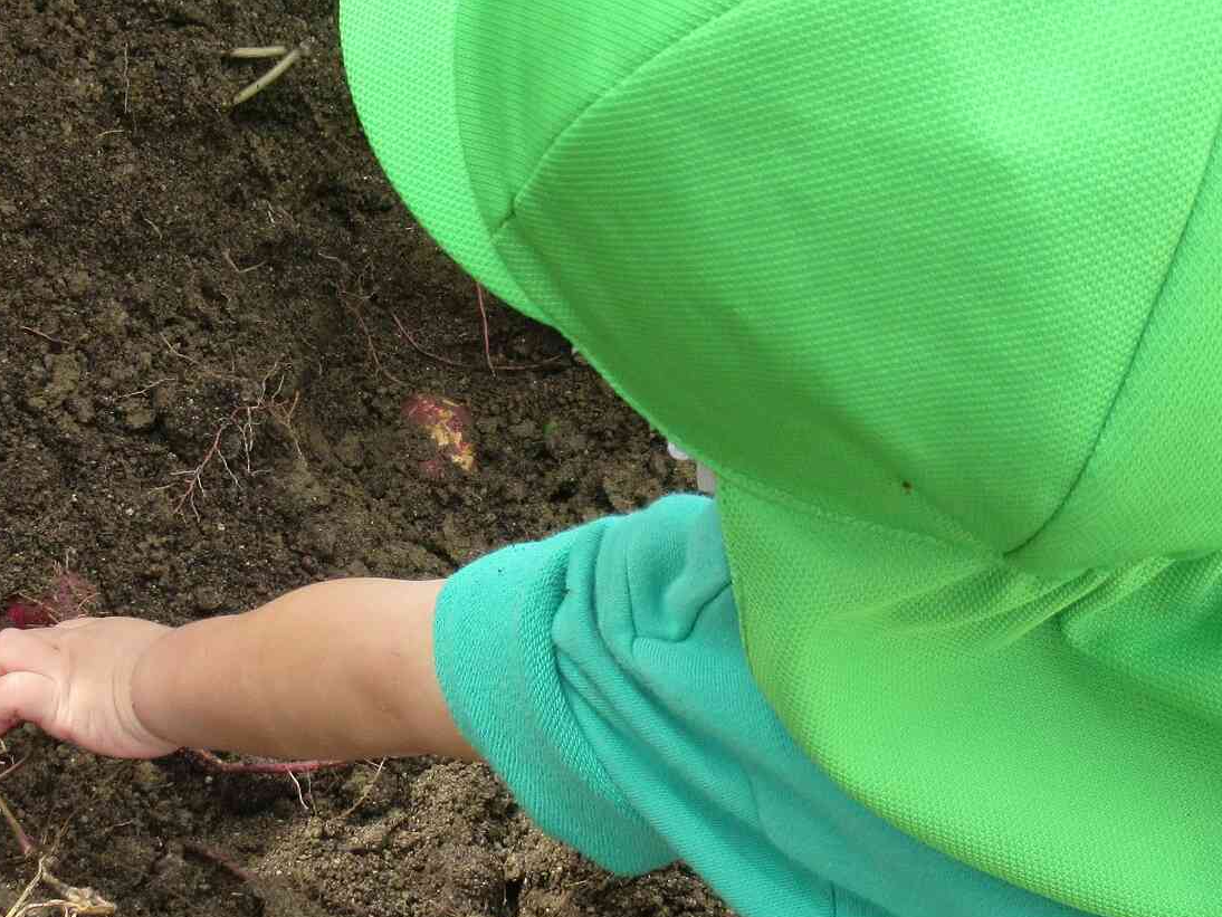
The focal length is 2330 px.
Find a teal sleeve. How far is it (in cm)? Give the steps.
Location: (534, 690)
Opposite edges: (503, 552), (601, 868)
Span in pixels = √((601 - 503)² + (868 - 552)²) = 331 px
Physical span ≈ 8.0 cm
Depth = focal length · physical span / span in pixels = 2330 · 8.0 / 331 = 56.3 cm
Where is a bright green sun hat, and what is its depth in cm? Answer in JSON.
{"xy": [1116, 210], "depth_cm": 35.0}
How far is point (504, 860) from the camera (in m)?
0.75
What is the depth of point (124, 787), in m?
0.73
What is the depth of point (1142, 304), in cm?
35.5
